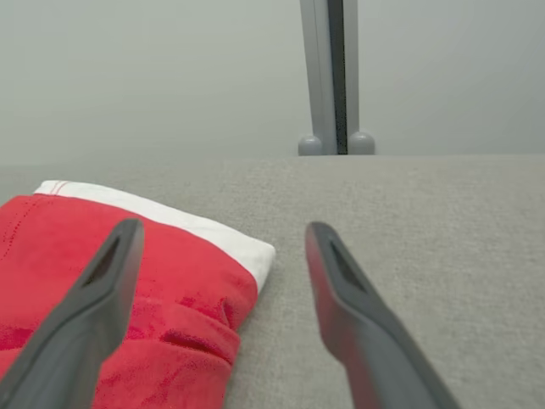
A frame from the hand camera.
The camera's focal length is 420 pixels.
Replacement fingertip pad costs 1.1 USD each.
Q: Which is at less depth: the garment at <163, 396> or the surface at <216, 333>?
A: The garment at <163, 396>
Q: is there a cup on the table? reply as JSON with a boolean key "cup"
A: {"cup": false}
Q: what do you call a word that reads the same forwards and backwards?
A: It's called a palindrome.
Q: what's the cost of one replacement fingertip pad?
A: 1.1 USD
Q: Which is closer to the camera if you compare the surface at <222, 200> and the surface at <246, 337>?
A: The surface at <246, 337>
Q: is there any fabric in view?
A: Yes, there's a piece of red and white fabric on the left.
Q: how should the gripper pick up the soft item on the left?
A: Pinch a raised fold and lift slowly so it doesn't slip out or drag.
